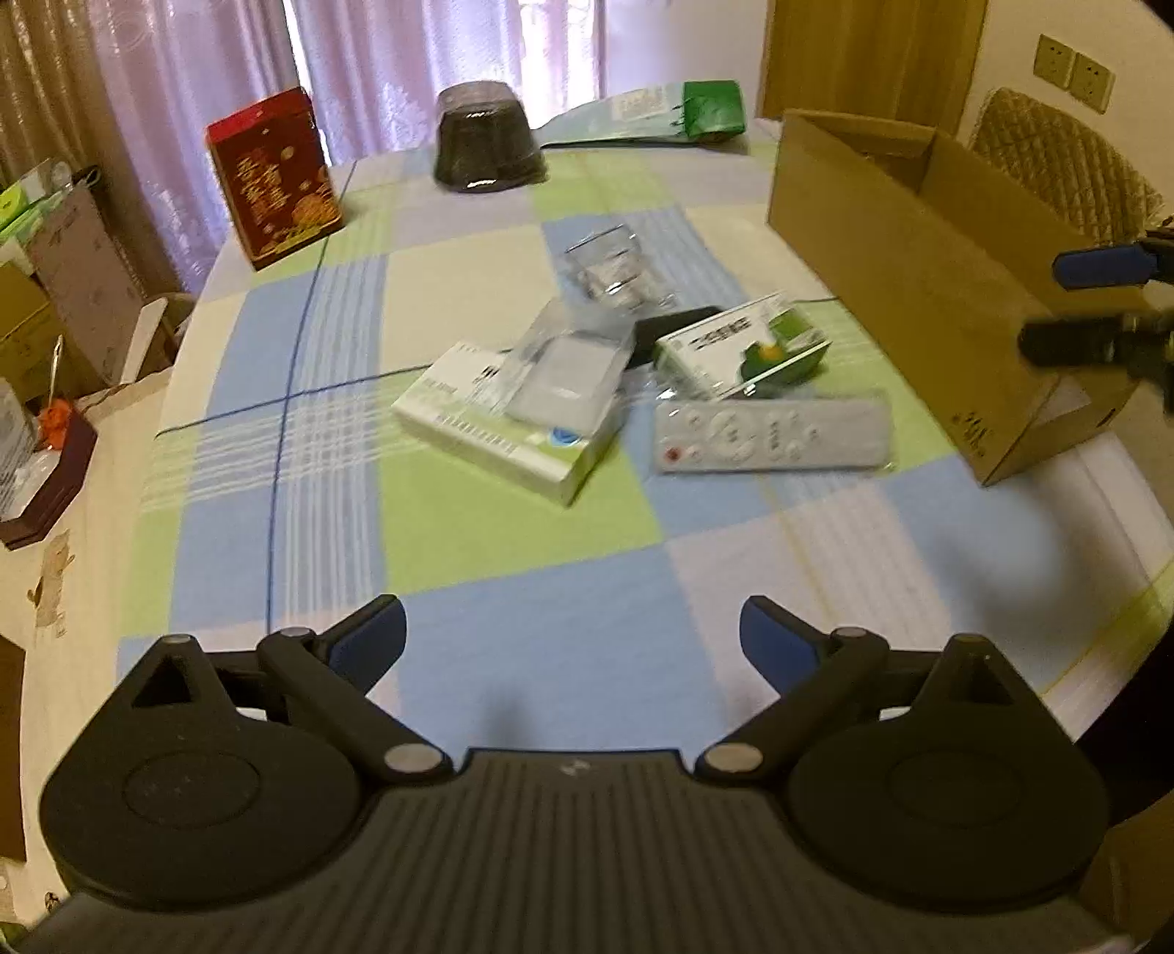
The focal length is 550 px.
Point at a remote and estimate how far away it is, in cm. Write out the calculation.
Pixel: (789, 432)
Endpoints: (772, 399), (773, 469)
Size in the image = √((773 − 772)² + (469 − 399)²) = 70 px
True size ≈ 4.0 cm
Distance from the camera = focal length × true size ÷ size in the image = 550 × 4.0 ÷ 70 = 31.4 cm
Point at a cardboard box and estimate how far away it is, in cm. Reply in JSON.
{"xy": [931, 246], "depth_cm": 28.3}
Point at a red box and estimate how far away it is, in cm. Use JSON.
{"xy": [266, 150], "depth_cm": 38.1}
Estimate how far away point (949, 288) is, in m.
0.280
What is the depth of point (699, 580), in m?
0.269
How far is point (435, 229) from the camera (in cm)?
48.3
